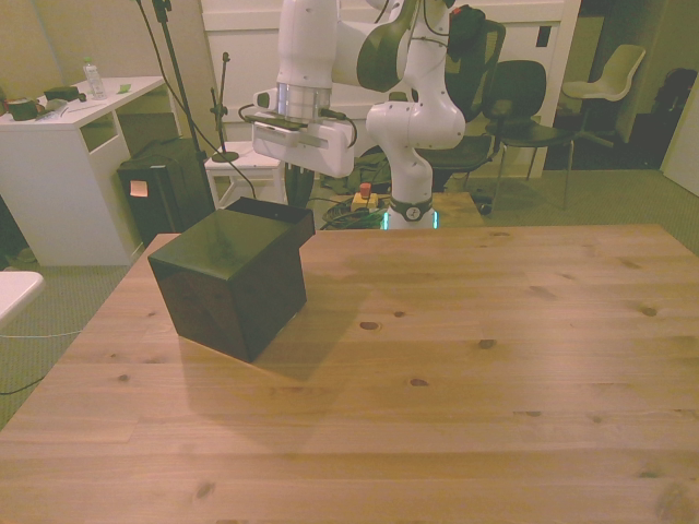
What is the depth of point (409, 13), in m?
0.697
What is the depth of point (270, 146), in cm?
72.8
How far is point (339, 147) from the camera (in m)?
0.643
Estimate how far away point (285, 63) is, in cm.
62.9
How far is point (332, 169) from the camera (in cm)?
66.2
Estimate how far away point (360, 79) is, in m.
0.681
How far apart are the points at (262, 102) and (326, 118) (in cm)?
11.4
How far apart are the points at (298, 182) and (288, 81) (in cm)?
16.1
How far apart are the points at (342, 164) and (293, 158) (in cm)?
10.0
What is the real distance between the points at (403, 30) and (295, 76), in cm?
19.3
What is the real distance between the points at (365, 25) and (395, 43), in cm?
6.0
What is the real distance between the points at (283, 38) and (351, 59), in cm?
11.0
